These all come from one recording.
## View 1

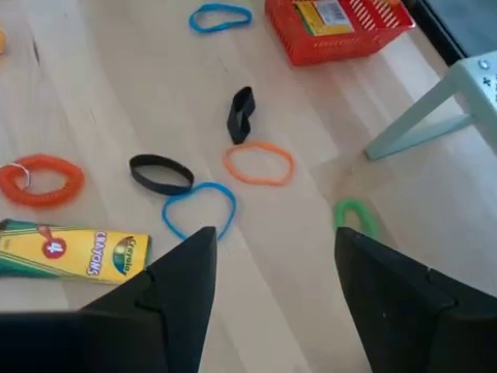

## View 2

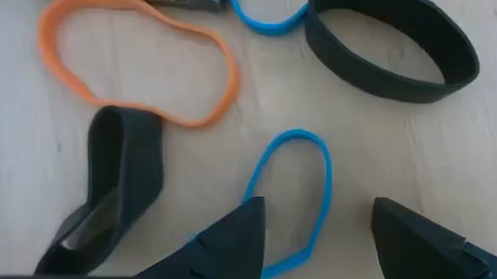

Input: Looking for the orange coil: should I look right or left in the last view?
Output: left
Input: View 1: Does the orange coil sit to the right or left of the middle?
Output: left
